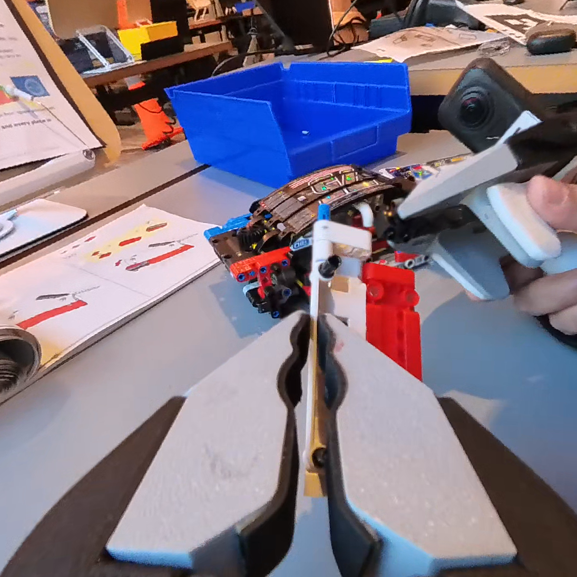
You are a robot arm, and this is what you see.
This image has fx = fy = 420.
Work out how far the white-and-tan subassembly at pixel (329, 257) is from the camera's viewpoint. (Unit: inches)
6.3
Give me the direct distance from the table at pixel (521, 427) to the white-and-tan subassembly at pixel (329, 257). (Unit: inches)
5.5
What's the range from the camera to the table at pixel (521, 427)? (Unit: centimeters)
20.3
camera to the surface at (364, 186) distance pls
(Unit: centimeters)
32.9
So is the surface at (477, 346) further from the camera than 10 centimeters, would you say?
yes
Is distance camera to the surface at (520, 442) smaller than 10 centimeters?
no
